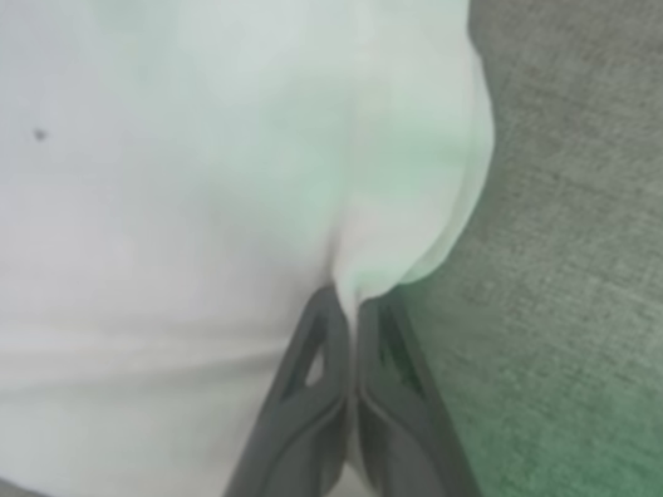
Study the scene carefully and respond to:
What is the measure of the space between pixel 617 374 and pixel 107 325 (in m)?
0.077

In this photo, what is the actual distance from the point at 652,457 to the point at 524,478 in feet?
0.059

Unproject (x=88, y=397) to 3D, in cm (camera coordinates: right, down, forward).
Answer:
(-3.9, 2.4, 10.1)

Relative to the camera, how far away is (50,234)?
0.339 ft

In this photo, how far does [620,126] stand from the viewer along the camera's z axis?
92 millimetres

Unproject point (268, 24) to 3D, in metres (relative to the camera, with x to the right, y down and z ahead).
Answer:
(-0.010, -0.035, 0.095)

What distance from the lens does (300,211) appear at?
95 mm

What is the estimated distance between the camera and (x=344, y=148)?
93 mm

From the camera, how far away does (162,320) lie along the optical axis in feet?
0.326

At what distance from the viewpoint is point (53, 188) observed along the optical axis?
0.103 meters

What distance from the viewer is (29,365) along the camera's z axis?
0.103 metres

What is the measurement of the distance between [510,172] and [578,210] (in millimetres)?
11

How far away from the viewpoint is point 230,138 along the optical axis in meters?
0.097

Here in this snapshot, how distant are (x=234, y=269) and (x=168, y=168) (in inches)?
0.76

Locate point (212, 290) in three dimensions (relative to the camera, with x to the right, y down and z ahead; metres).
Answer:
(-0.018, 0.006, 0.098)

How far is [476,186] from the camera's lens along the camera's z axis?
0.302 feet

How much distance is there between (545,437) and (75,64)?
0.093 m

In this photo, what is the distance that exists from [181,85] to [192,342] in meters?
0.040
